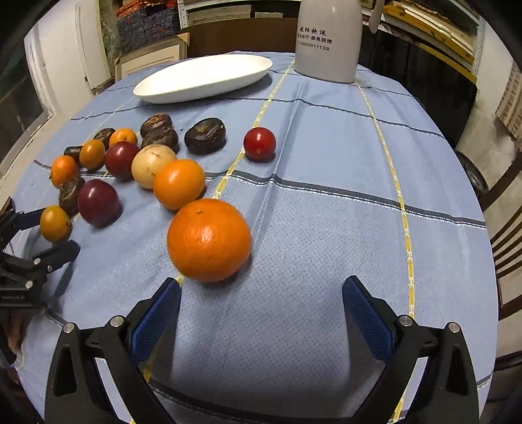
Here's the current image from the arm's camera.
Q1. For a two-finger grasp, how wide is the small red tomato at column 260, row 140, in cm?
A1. 2.7

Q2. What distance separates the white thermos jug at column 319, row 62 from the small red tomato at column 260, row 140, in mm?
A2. 300

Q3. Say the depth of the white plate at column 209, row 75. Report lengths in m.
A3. 0.313

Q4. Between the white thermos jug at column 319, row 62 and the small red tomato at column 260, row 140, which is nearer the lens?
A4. small red tomato

